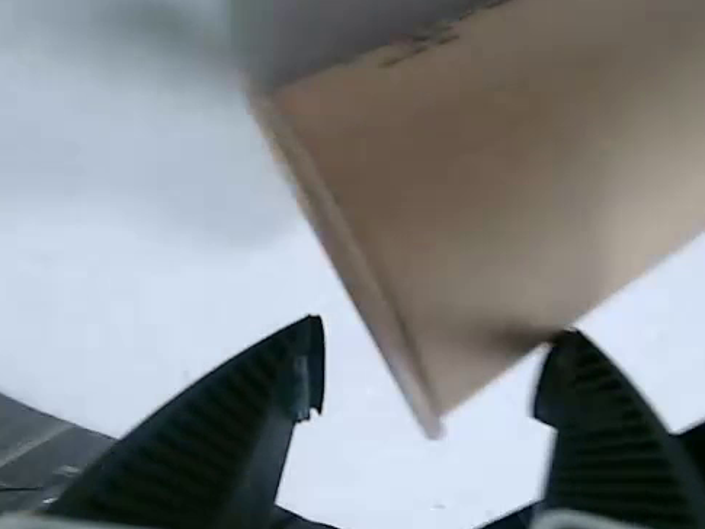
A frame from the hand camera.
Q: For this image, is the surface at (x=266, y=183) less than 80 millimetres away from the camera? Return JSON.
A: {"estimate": false}
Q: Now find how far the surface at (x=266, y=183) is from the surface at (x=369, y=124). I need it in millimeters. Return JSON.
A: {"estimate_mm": 77}
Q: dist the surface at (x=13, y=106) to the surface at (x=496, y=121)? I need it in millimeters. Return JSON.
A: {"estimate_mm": 102}
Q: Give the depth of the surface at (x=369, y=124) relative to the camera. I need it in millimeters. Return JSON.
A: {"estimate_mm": 98}
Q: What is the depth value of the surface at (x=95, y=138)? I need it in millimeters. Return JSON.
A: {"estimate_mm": 149}
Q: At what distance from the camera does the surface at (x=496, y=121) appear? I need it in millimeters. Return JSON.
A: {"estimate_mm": 98}
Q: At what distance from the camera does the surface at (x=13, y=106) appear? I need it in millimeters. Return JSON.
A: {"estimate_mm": 138}
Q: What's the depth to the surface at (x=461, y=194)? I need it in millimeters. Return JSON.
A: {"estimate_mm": 95}
